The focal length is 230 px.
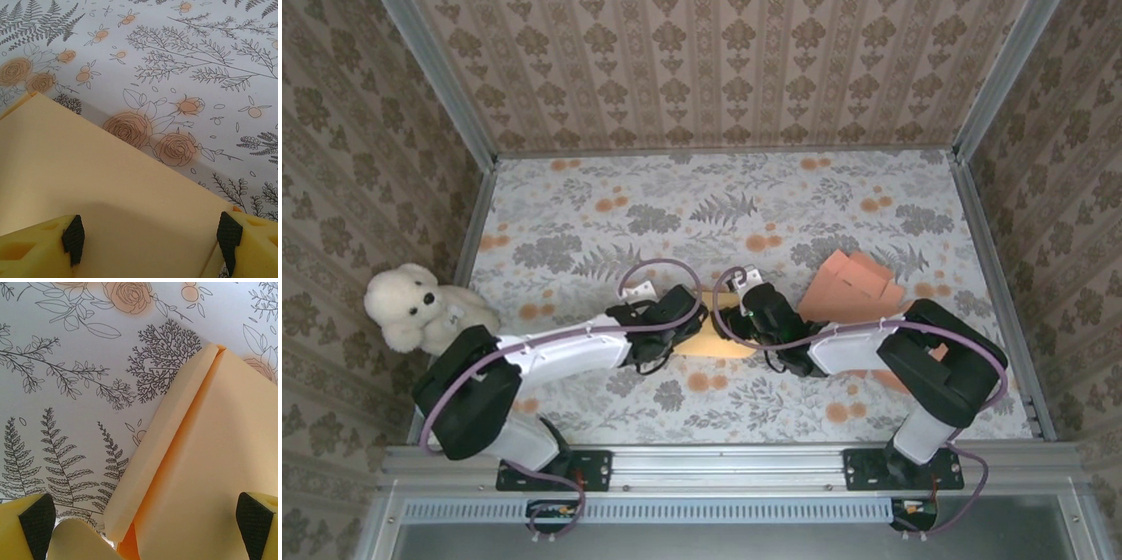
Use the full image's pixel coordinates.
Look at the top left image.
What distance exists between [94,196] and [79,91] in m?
0.126

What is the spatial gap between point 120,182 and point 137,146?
6.3 cm

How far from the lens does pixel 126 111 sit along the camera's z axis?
0.184 meters

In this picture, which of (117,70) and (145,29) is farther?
(145,29)

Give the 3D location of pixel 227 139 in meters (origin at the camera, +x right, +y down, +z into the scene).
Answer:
(0.063, 0.000, 0.157)

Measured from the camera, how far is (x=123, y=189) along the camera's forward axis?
0.105 metres

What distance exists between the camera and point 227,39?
0.673ft

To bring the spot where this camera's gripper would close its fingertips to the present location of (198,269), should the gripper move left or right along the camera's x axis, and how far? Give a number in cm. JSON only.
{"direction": "right", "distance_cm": 1.8}

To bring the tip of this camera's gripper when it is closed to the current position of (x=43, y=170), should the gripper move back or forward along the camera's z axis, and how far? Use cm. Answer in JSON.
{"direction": "forward", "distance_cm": 2.2}

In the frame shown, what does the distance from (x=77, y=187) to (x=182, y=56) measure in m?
0.154

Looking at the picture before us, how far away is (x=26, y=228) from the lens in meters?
0.079

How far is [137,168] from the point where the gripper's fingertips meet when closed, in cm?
2.7

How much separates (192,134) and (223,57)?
8.3 centimetres

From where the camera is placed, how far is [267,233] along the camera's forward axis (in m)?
0.069

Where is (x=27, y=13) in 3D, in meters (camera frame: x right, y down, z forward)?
(-0.140, -0.158, 0.288)

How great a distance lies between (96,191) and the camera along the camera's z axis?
0.348 feet

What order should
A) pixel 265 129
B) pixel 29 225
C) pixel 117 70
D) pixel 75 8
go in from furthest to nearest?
pixel 75 8
pixel 117 70
pixel 265 129
pixel 29 225

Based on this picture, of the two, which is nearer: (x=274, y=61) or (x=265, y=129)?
(x=265, y=129)

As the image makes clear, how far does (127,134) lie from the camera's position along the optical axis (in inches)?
6.84

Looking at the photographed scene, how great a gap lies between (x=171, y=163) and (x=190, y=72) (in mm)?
87

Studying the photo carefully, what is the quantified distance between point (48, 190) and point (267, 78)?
0.177 meters

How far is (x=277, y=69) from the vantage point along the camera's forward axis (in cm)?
17.9

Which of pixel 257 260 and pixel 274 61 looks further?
pixel 274 61

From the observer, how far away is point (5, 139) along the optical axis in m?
0.128

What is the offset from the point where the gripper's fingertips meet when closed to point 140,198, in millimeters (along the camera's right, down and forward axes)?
(-5, -9, 9)

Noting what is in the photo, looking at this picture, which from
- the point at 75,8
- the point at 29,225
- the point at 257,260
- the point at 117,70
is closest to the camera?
the point at 257,260

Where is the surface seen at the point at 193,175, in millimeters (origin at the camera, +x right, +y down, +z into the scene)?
(36, 24, 149)
